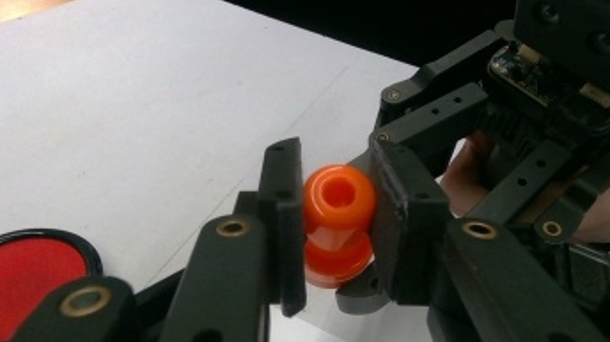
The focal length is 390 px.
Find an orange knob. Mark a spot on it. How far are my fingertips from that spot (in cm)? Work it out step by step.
Where the fingertips would meet: at (325, 192), depth ≈ 10.8 cm
Orange knob: at (337, 188), depth ≈ 9.6 cm
Forward = object depth − fingertip depth = 9.6 − 10.8 = -1.2 cm
Right of the fingertips ≈ 0.3 cm
Down from the fingertips ≈ -0.1 cm
Total distance = √(forward² + right² + down²) = √((-1.2)² + 0.3² + (-0.1)²) = 1.2 cm
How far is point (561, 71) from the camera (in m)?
0.133
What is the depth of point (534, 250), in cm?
12.0
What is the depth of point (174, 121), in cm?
29.9
